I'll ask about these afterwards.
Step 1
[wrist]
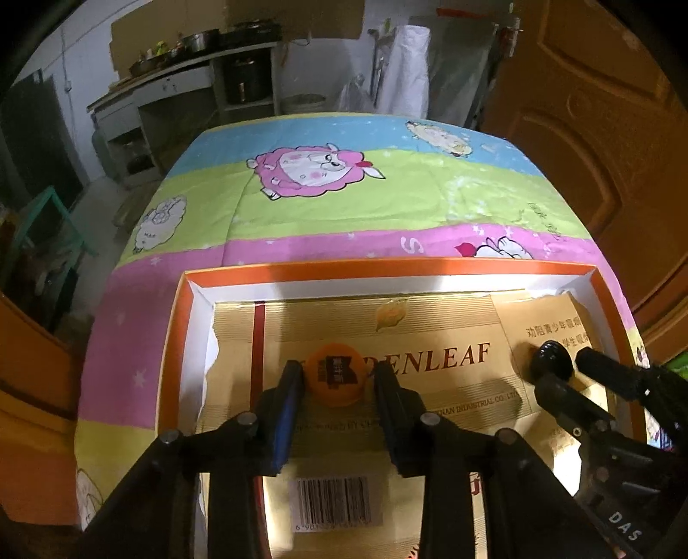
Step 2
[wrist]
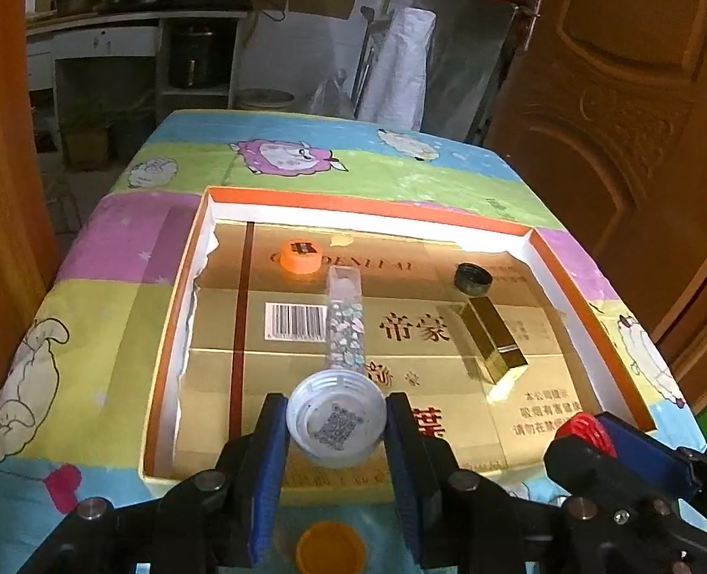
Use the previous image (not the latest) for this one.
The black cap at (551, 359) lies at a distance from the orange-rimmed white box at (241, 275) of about 18cm.
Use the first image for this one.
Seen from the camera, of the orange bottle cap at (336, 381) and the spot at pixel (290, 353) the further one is the spot at pixel (290, 353).
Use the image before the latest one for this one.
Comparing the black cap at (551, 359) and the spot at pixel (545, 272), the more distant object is the spot at pixel (545, 272).
